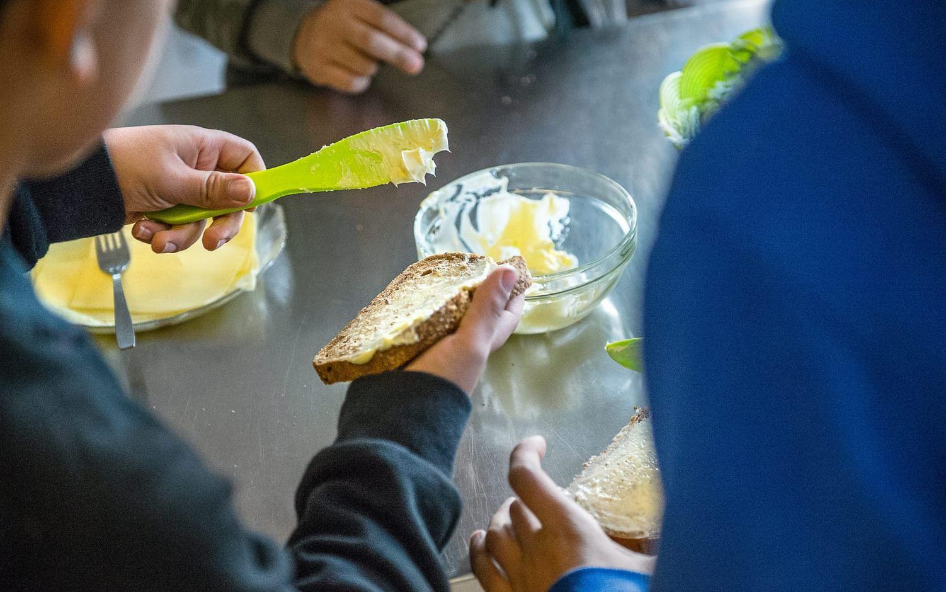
**Compute the real length of the slice of dark bread at pixel (410, 315). I need it in m.**
About 0.130 m.

**0.1 m wide hole, the glass bowl pass or not**
No.

**Estimate depth: the glass bowl. I need it in m.**
About 0.913 m.

